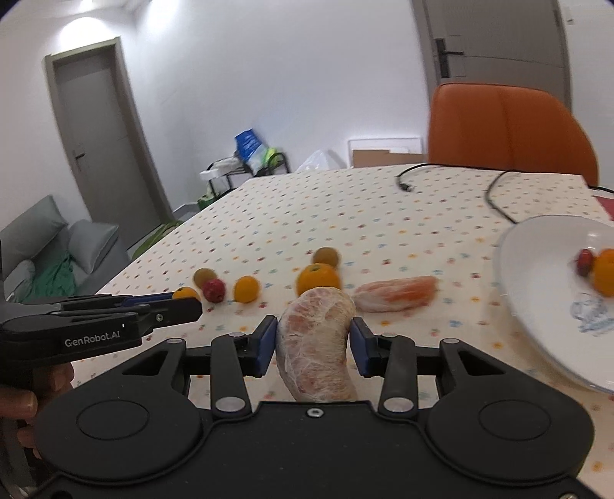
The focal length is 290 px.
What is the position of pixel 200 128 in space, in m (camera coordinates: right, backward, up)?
(-0.970, -2.116, 1.050)

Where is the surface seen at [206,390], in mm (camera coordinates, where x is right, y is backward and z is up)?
(-82, -187, -103)

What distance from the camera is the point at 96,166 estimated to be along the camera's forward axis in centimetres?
189.6

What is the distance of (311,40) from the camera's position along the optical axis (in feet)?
4.613

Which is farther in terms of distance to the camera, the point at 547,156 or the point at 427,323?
the point at 547,156

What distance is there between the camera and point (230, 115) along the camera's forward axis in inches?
76.41

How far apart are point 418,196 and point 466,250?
0.147 m

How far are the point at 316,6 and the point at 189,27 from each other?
1.098 metres

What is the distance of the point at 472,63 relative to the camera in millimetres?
1109

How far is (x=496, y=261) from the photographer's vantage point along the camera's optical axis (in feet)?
0.606

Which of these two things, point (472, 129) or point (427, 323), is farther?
point (472, 129)

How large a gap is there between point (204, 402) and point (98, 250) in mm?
1566

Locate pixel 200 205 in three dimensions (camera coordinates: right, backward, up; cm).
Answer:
(-95.2, -223.6, 40.0)

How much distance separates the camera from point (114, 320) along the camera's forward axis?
117 millimetres

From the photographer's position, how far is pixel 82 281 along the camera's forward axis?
118.9cm

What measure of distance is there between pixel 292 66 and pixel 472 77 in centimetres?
109.9

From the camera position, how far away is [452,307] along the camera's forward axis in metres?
0.209

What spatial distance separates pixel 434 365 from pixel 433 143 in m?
0.514

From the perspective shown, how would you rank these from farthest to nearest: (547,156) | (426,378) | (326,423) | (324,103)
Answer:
1. (324,103)
2. (547,156)
3. (426,378)
4. (326,423)

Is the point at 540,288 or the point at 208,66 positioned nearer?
the point at 540,288

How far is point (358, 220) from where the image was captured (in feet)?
1.171

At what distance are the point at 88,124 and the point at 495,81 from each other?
3.030 metres

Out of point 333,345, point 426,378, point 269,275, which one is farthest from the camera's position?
point 269,275
